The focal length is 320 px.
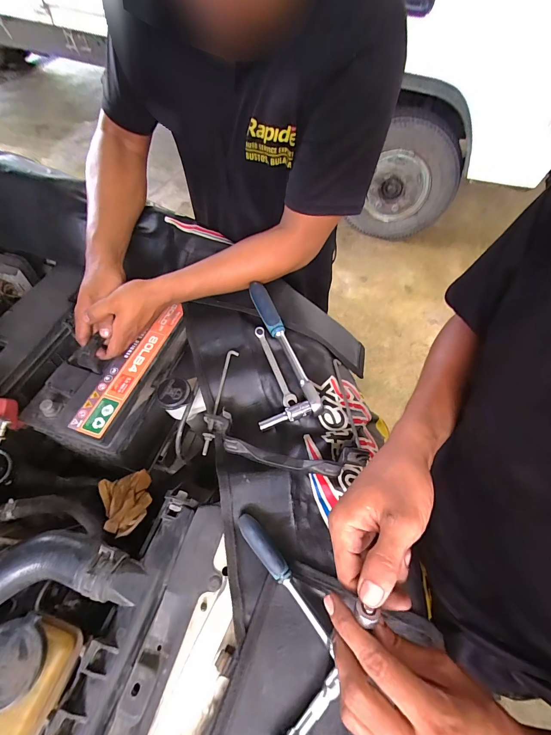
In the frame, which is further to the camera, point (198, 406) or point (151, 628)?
point (198, 406)

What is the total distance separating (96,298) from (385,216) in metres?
2.44

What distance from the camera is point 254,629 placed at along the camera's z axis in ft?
1.13

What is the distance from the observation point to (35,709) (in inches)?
11.79

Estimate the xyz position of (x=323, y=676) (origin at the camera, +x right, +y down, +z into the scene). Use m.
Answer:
(0.049, 0.310, 0.326)

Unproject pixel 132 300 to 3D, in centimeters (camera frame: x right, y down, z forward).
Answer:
(-20.5, -9.6, 46.4)

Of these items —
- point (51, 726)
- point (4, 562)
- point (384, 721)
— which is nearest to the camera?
point (384, 721)

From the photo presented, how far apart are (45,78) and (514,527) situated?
2.68 metres

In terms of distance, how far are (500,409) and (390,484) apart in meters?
0.10

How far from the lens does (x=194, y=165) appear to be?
1.660ft

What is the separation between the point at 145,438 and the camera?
1.964 ft

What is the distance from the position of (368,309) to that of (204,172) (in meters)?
1.71

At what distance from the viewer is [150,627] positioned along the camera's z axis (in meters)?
0.34

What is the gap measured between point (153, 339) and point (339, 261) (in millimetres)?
1857

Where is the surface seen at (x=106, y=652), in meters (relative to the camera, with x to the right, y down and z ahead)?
(-0.166, 0.280, 0.319)

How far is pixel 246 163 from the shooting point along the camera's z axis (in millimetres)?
482

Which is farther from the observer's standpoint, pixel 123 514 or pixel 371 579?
pixel 123 514

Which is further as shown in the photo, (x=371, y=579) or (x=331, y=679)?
(x=331, y=679)

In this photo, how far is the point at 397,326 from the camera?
78.49 inches

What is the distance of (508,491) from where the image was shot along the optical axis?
0.26 m

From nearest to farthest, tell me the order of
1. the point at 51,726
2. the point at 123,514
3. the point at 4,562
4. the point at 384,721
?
the point at 384,721 → the point at 51,726 → the point at 4,562 → the point at 123,514

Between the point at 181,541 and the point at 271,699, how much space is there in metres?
0.17

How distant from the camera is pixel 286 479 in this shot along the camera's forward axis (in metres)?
0.41
